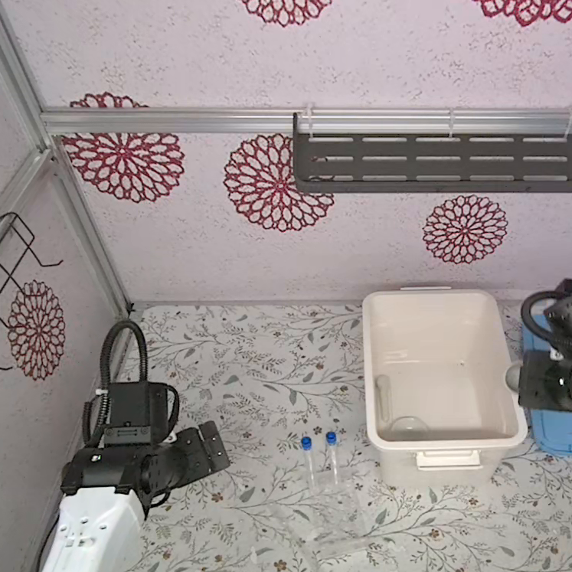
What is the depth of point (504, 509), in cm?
94.2
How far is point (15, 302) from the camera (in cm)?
91.6
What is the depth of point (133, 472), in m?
0.54
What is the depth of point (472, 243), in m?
1.18
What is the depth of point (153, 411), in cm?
63.8
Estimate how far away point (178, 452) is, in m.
0.71
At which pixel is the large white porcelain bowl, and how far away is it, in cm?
(408, 426), 102.1 cm
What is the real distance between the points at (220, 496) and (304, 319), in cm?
42.5
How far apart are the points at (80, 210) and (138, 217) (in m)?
0.10
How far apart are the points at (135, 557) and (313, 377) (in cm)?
44.0
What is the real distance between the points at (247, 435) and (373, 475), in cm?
24.1
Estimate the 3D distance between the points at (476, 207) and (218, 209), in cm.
50.1
